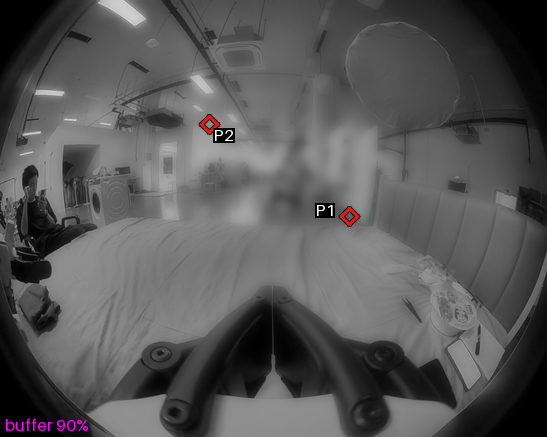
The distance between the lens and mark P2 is 6.7 meters.
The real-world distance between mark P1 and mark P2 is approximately 7.4 meters.
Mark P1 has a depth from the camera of 3.4 meters.
